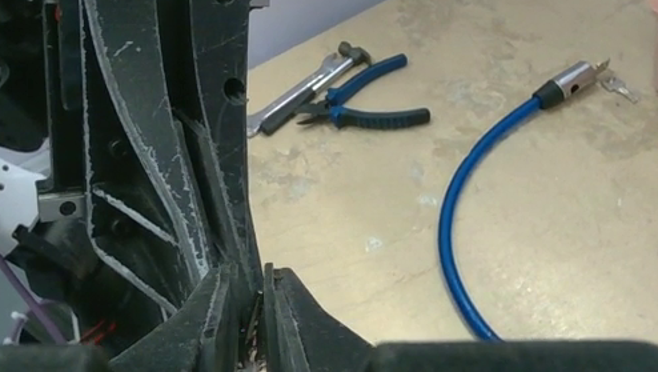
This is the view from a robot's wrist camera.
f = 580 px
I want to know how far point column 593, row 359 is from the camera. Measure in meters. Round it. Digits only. 0.04
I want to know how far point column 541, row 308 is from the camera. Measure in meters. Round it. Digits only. 0.49
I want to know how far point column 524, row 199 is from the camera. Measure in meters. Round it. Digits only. 0.55
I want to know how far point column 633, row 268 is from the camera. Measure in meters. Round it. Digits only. 0.49
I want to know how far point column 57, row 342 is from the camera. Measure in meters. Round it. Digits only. 0.56
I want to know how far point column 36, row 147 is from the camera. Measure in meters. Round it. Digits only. 0.30
